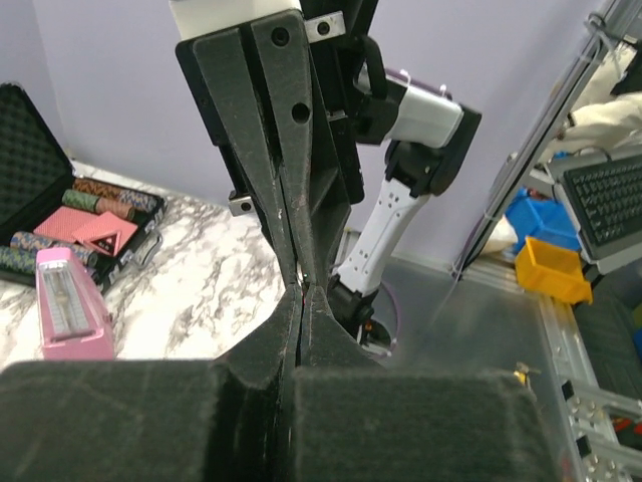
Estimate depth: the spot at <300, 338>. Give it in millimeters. The spot at <300, 338> sits about 95mm away.
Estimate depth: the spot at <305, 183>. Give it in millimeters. The spot at <305, 183> sits about 165mm away.
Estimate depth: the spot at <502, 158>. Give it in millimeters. The spot at <502, 158> sits about 795mm away.
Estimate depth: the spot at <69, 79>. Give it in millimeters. The spot at <69, 79> sits about 885mm away.
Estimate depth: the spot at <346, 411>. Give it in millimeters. The spot at <346, 411> sits about 32mm away.
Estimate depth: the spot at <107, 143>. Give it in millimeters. The spot at <107, 143> sits about 975mm away.
